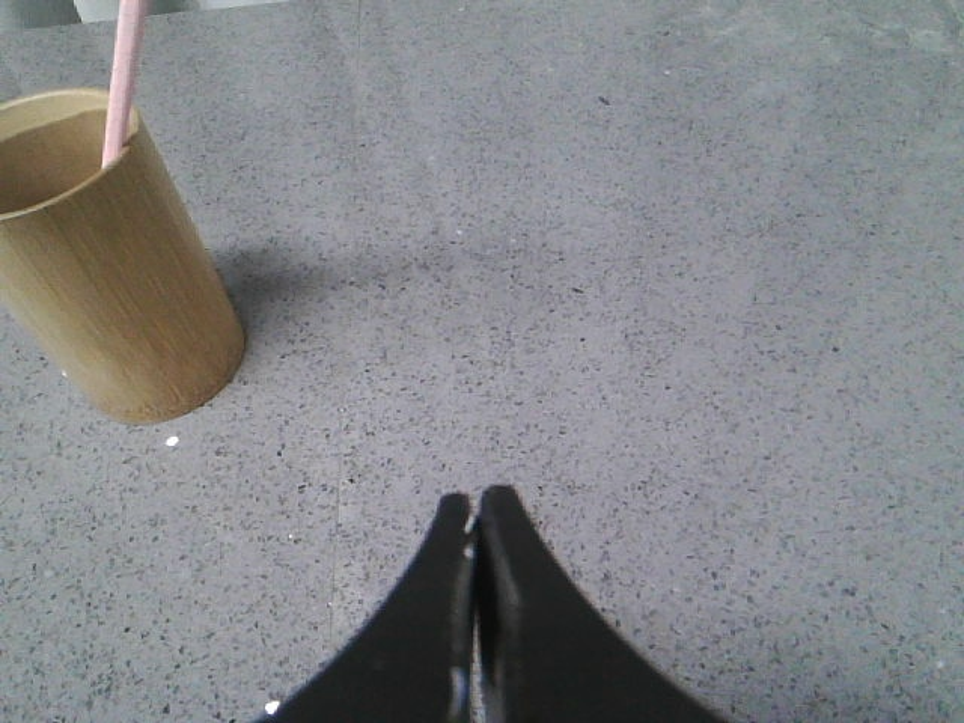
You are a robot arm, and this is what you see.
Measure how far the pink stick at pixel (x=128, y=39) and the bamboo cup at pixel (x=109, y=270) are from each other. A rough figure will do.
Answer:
Measured point to point, the pink stick at pixel (x=128, y=39) and the bamboo cup at pixel (x=109, y=270) are 9 cm apart.
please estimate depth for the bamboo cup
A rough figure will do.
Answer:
Relative to the camera, the bamboo cup sits at a depth of 28 cm.
